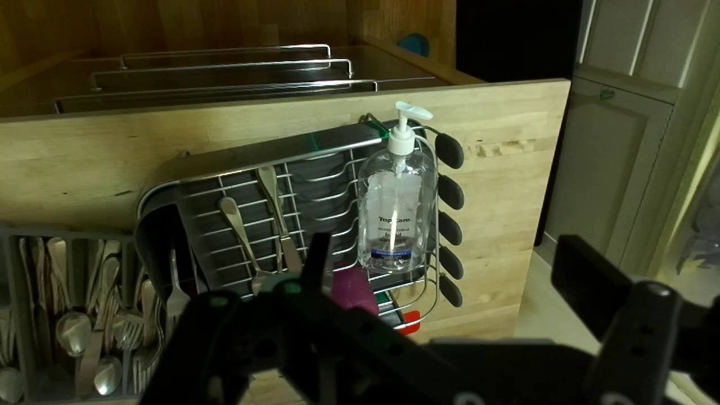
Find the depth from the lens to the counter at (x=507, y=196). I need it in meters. 0.728 metres
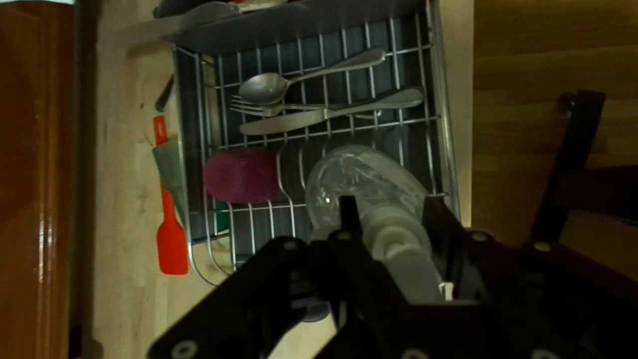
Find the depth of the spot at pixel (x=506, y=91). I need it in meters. 1.242 metres
